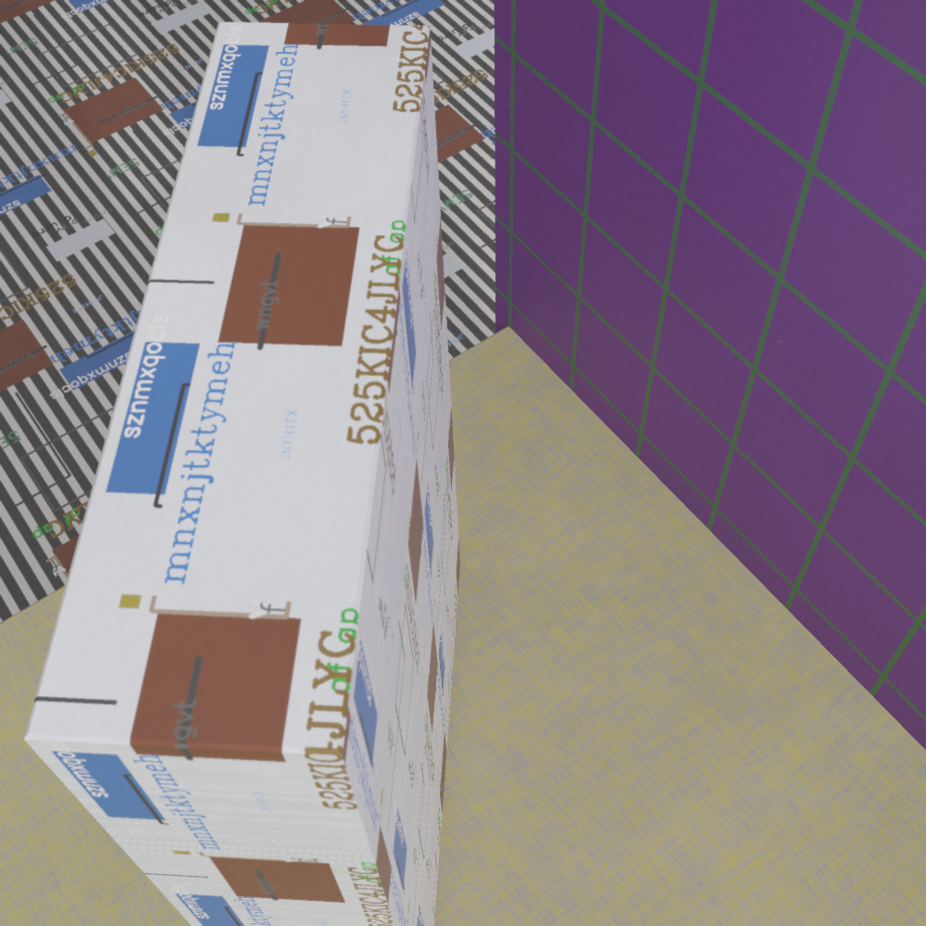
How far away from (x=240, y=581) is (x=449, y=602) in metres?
0.27

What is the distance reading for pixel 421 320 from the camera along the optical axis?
0.33 metres

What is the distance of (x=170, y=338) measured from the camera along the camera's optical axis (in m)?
0.26

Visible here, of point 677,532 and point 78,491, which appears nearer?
point 677,532

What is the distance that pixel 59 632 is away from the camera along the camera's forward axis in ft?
0.73

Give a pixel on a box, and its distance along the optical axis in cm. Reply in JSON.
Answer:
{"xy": [277, 506], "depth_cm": 23.8}

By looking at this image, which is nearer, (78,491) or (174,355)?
(174,355)

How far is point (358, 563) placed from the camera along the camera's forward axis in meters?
0.23

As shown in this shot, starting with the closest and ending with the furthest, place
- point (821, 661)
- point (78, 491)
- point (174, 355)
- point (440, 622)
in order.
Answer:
point (174, 355), point (440, 622), point (821, 661), point (78, 491)

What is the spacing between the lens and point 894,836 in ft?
1.61

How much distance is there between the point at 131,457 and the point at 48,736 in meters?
0.06

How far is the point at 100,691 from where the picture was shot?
0.22 metres

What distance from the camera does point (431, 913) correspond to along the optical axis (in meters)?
0.45

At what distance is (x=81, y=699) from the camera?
0.710 feet

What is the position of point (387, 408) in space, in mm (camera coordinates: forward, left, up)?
(257, 16, 11)

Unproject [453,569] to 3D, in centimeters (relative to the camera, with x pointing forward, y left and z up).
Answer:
(51.1, 0.4, -4.5)

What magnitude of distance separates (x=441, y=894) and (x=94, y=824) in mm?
146

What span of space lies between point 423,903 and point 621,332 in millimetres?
258
